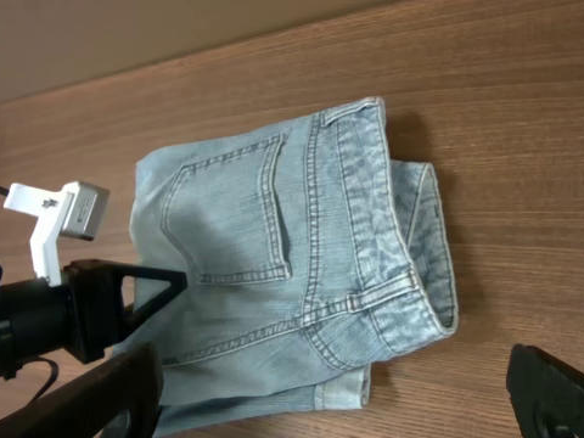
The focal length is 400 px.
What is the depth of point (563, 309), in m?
0.253
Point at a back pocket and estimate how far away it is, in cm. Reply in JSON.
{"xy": [220, 212], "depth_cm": 34.3}
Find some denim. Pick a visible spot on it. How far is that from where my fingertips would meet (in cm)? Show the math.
Where the fingertips would meet: pixel (342, 362), depth ≈ 9.5 cm
Denim: pixel (296, 220), depth ≈ 31.3 cm
Ahead = object depth - fingertip depth = 31.3 - 9.5 = 21.8 cm
Right of the fingertips ≈ -3.7 cm
Down from the fingertips ≈ -3.2 cm
Distance = √(ahead² + right² + down²) = √(21.8² + (-3.7)² + (-3.2)²) = 22.3 cm
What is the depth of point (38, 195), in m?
0.294
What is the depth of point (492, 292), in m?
0.273
